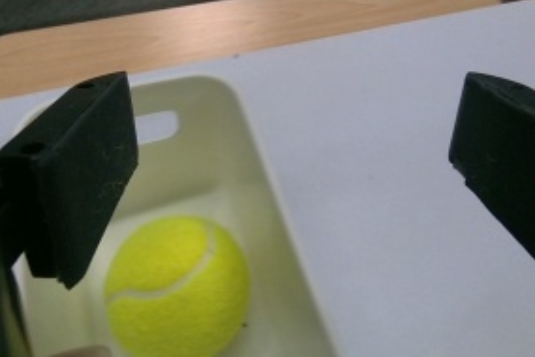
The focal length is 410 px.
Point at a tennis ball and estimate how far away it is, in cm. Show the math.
Location: (179, 273)
Edge pixels: (106, 286), (248, 286)
Span in the image = 248 - 106 = 142 px
Actual span ≈ 6.2 cm
Depth = focal length · actual span / span in the image = 410 · 6.2 / 142 = 17.9 cm
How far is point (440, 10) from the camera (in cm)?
43.9
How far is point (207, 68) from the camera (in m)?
0.317
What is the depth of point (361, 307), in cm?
22.2
